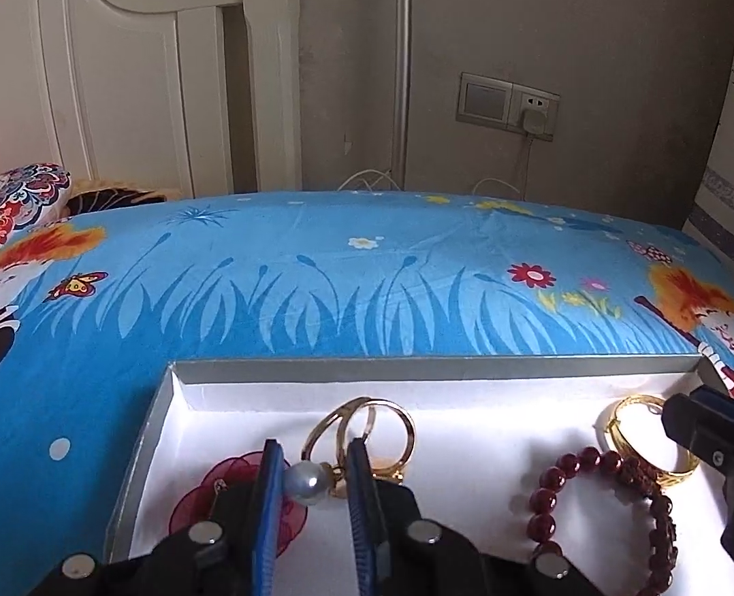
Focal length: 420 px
Depth to the spot at pixel [6, 571], please. (Unit: m)
=> Roughly 0.095 m.
Compute the depth of the spot at pixel [303, 565] in camera coordinates. (Unit: m)
=> Roughly 0.125 m from the viewpoint.
Estimate depth: the spot at pixel [455, 105]. (Unit: m)
=> About 0.650 m from the camera.
Please tell me whether the spot at pixel [55, 522] or the spot at pixel [617, 208] is farther from the camera.
=> Probably the spot at pixel [617, 208].
